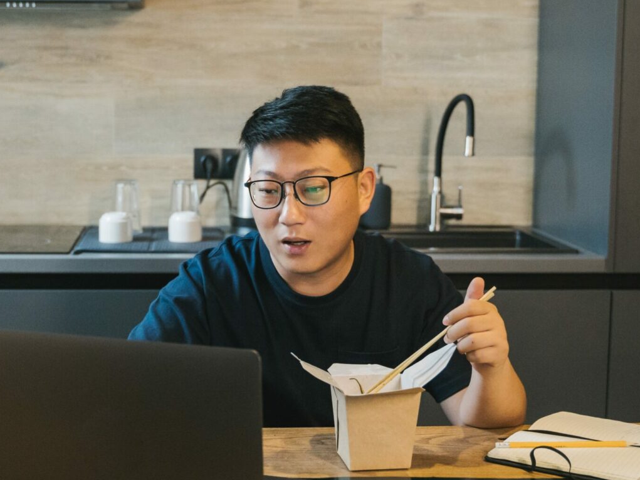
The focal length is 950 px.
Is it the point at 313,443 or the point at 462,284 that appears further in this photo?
the point at 462,284

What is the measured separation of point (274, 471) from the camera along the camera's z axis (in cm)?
117

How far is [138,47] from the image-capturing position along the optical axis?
8.94ft

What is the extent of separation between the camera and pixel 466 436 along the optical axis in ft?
4.36

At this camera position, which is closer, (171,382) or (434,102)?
(171,382)

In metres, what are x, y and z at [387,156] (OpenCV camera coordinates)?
(0.20, -0.25, 2.87)

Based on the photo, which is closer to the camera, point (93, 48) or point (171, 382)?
point (171, 382)

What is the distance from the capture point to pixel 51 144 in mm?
2742

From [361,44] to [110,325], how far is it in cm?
114

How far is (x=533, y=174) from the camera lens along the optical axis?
2.94 metres

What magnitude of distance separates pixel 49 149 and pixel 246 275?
4.38 ft

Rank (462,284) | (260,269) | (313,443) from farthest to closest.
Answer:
1. (462,284)
2. (260,269)
3. (313,443)

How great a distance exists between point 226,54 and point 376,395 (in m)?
1.79

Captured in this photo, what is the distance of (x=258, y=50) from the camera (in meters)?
2.77

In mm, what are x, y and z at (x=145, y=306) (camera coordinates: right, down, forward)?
(-421, 161, 2273)

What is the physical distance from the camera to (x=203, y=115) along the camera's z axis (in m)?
2.78

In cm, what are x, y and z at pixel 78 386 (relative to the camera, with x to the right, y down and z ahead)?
(-24, 14, 92)

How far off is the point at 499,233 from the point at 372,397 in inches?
69.2

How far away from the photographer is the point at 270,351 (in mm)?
1610

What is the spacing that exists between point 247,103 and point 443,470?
5.79ft

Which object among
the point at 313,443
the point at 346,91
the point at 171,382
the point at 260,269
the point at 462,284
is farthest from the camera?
the point at 346,91

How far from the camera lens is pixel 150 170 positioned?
2.79 m

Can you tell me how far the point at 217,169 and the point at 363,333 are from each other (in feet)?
4.13
